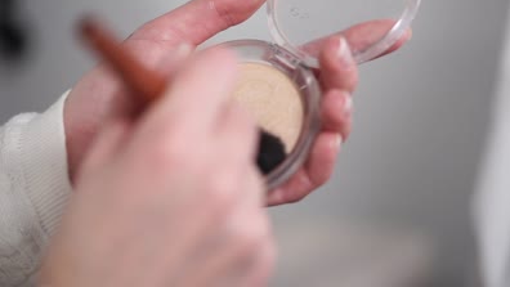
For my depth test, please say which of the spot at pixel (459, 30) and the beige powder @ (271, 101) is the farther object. The spot at pixel (459, 30) is further away.
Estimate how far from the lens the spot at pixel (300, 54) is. Around 49.1 cm.
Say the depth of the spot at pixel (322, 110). That's 45.5 cm.
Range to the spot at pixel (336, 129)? It's about 45.8 cm away.
